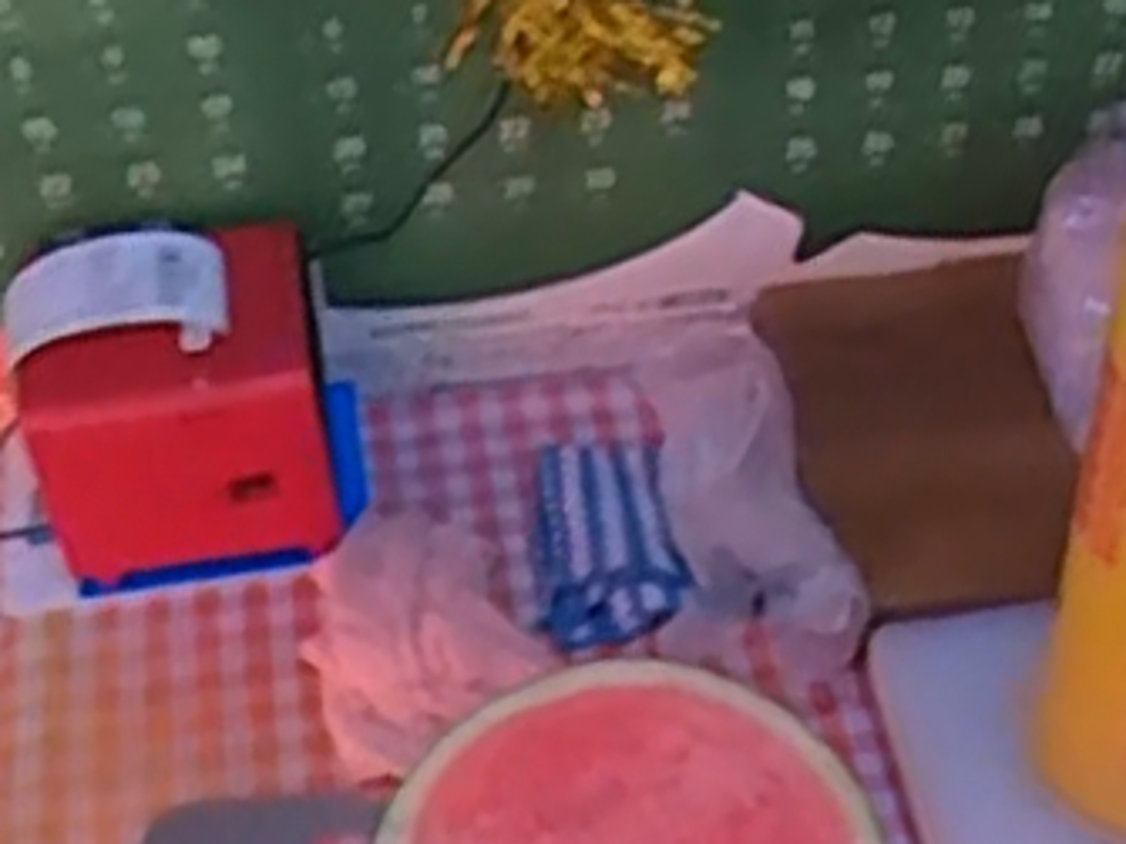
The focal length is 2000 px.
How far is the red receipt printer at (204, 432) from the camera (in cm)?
91.1
